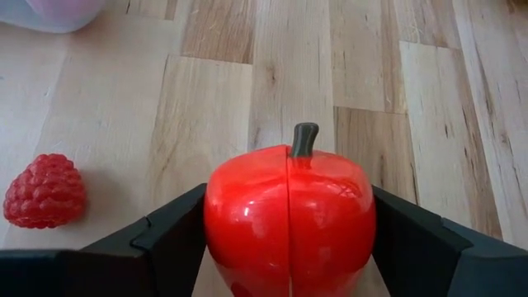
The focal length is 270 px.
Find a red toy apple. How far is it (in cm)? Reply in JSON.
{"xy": [288, 219], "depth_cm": 6.9}
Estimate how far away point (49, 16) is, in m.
0.118
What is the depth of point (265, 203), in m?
0.070
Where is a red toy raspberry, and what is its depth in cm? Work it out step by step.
Pixel: (45, 191)
Opposite edges: (45, 153), (45, 228)
Size in pixels = 228 − 153 = 75 px
Real size ≈ 2.7 cm
Distance = focal length × real size ÷ size in pixels = 270 × 2.7 ÷ 75 = 9.7 cm
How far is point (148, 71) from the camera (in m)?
0.130
